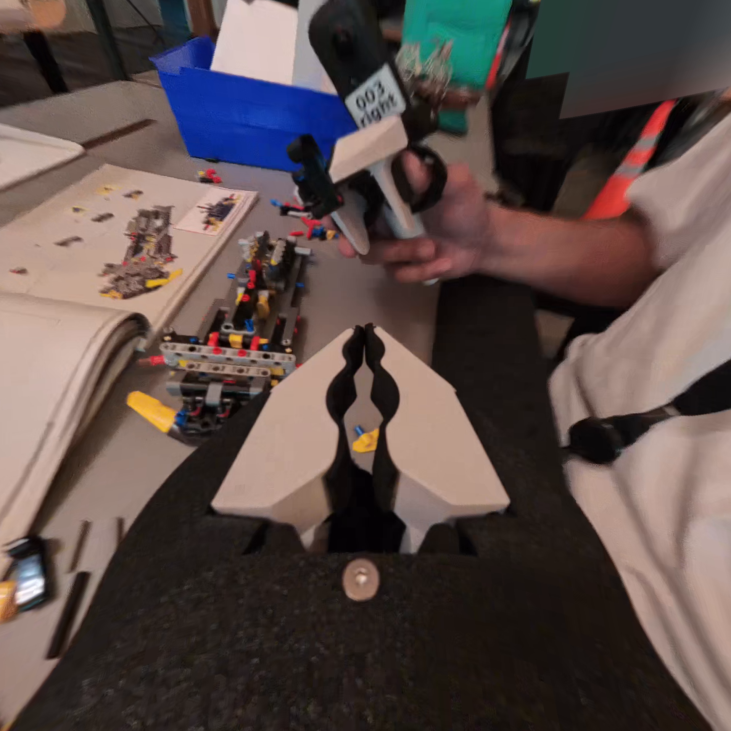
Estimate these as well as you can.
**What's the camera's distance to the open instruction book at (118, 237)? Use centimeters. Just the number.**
30.9

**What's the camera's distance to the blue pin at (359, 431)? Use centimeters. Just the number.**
21.8

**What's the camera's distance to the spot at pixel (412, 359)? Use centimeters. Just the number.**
11.1

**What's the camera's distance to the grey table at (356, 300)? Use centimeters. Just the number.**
30.9

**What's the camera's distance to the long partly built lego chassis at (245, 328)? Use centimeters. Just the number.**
22.5

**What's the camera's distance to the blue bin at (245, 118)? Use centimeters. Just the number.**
40.7

